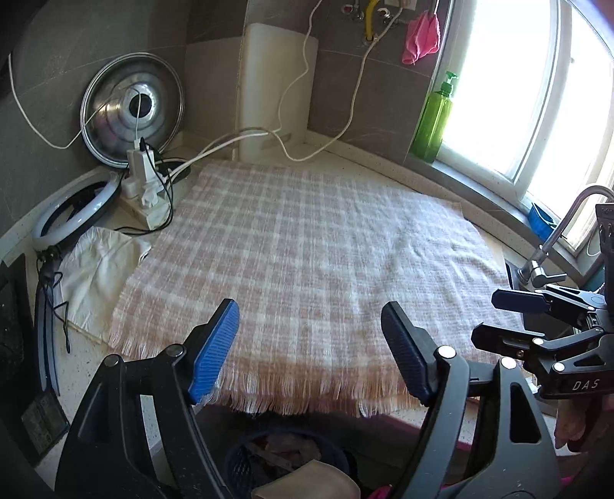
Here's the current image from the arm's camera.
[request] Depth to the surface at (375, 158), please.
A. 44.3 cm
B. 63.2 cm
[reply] B
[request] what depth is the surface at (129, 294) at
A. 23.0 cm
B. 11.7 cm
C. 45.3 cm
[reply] A
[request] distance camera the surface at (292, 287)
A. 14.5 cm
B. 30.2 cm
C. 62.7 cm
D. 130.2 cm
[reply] B
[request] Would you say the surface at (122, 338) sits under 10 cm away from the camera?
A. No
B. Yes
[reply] A
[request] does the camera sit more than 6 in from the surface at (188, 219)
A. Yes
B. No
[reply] A
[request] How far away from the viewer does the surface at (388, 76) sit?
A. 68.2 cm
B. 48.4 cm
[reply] B
